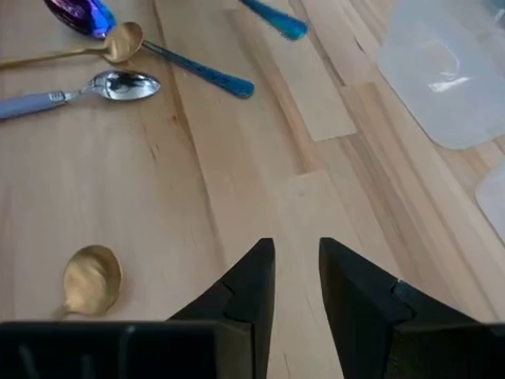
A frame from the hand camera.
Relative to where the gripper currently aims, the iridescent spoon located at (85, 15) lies 6.4 inches left and 3.7 inches up.
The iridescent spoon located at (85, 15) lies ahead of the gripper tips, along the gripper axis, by 8.6 inches.
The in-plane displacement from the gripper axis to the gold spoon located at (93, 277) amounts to 4.4 inches left and 2.3 inches down.
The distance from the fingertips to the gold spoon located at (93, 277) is 5.6 inches.
